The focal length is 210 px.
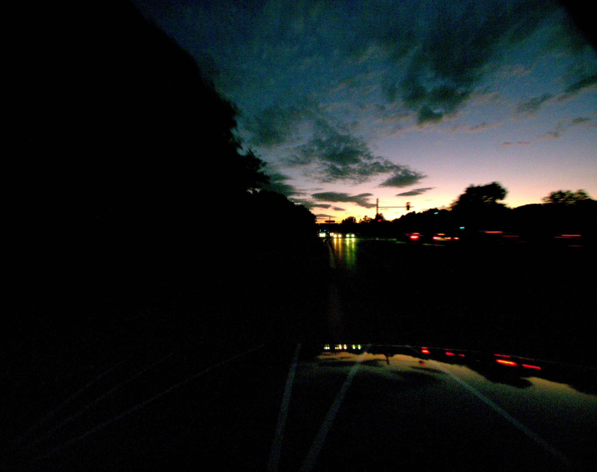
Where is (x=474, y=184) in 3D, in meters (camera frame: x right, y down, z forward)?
(34.98, -10.87, 42.06)

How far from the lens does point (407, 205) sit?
34989 millimetres

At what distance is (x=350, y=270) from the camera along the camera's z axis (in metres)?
9.01

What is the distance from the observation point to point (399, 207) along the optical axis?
1395 inches

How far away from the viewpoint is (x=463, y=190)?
51.4 metres

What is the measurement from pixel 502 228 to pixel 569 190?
26491 mm

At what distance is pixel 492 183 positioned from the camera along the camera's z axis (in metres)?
40.3

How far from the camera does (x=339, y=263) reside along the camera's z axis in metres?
11.3

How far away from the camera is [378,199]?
117ft

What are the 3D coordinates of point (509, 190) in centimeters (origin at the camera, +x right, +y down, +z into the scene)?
(4046, -914, 4041)

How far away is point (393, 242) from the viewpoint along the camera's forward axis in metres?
27.2

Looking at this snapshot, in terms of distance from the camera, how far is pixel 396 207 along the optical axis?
35.5 meters

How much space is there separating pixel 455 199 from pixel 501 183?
559 inches

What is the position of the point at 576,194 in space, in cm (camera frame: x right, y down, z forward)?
(6455, -1022, 4896)
